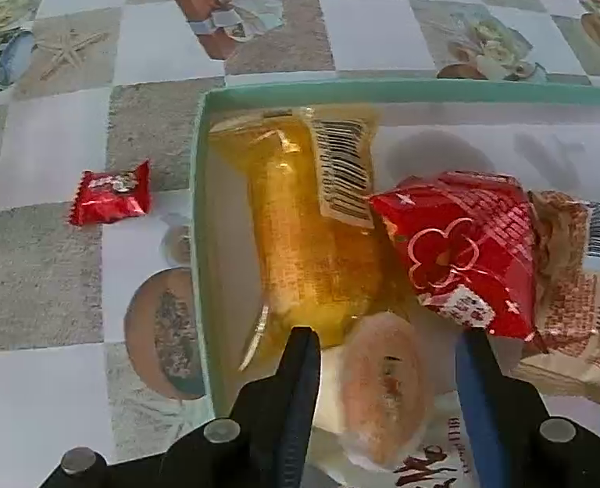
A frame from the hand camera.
which one is more distant the surface at x=135, y=102 or the beige biscuit packet at x=581, y=307
A) the surface at x=135, y=102 B) the beige biscuit packet at x=581, y=307
A

Estimate the camera's range to the yellow packet at x=300, y=229.
A) 15.5 cm B) 47.8 cm C) 22.6 cm D) 32.9 cm
A

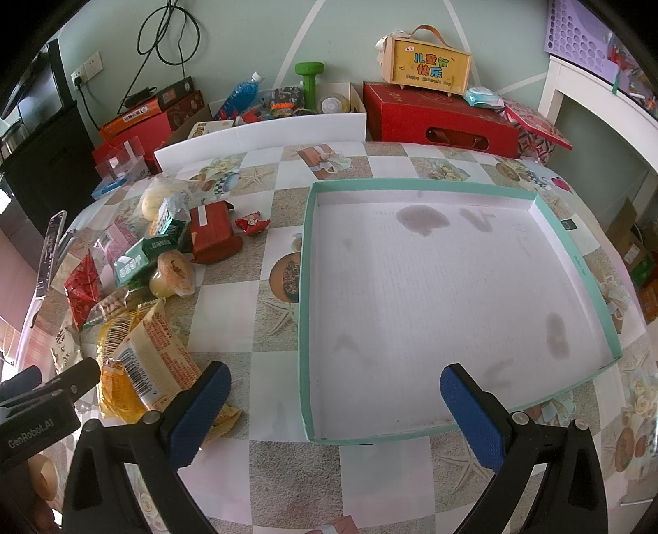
which one is more distant the tray at x=306, y=287 or the surface at x=497, y=260
A) the tray at x=306, y=287 B) the surface at x=497, y=260
B

Estimate the camera's range to the surface at x=159, y=206.
A) 130.4 cm B) 73.6 cm C) 23.5 cm D) 41.6 cm
C

